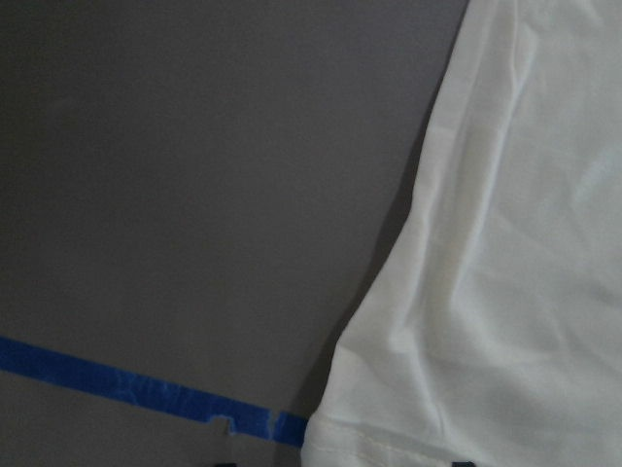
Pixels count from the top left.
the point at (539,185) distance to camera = 158 mm
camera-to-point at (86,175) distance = 139 mm
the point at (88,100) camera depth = 137 mm
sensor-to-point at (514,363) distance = 160 mm
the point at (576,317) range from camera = 165 mm
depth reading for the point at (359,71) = 147 mm
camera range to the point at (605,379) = 167 mm
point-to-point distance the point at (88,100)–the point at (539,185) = 151 mm
